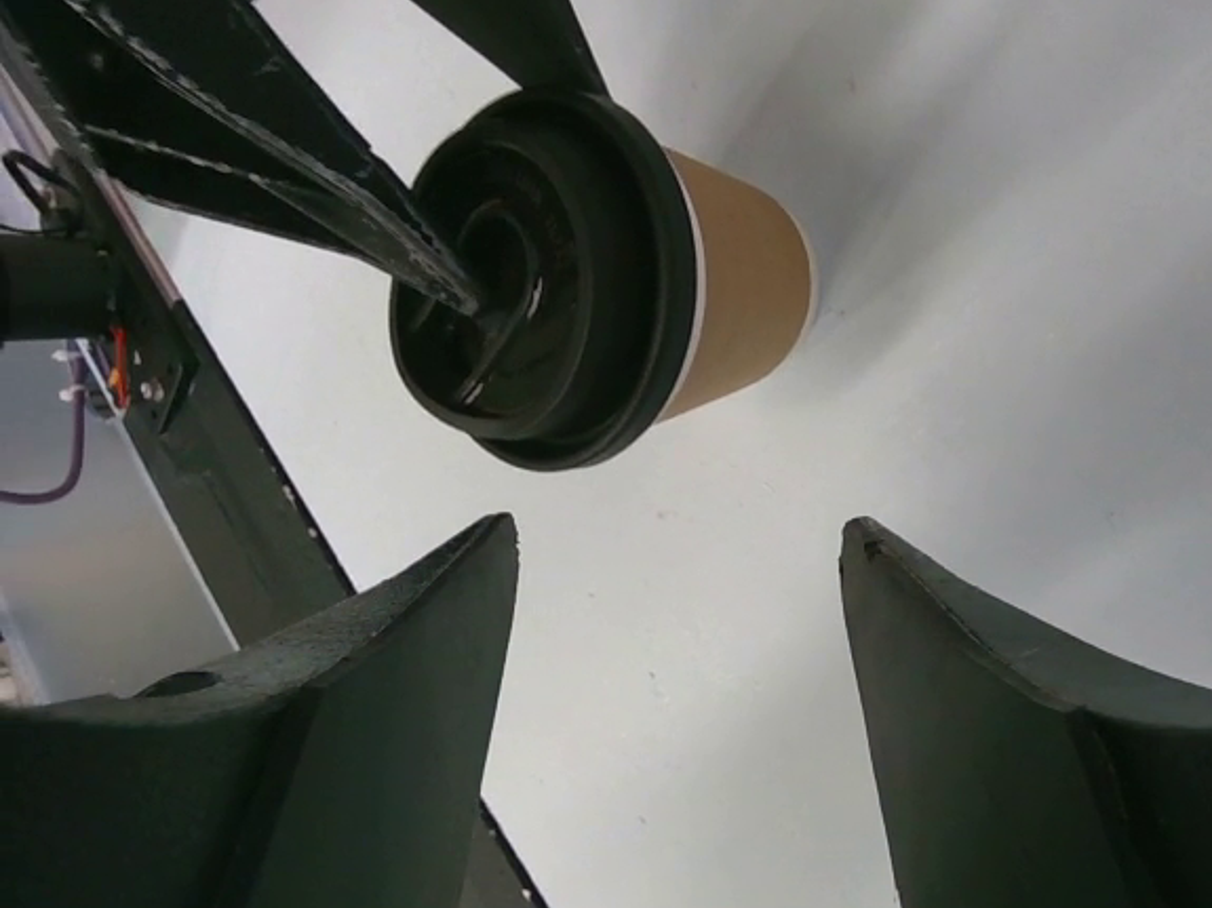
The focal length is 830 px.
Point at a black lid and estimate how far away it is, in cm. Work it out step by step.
Position in the image: (555, 192)
Edge pixels: (512, 462), (584, 96)
Size in pixels = sqrt((584 - 512)**2 + (462 - 96)**2) = 373 px
Physical size ~ 8.4 cm
Depth = focal length * physical size / size in pixels = 830 * 8.4 / 373 = 18.7 cm
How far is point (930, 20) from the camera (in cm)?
22.7
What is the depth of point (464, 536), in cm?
13.3
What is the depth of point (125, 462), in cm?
55.4
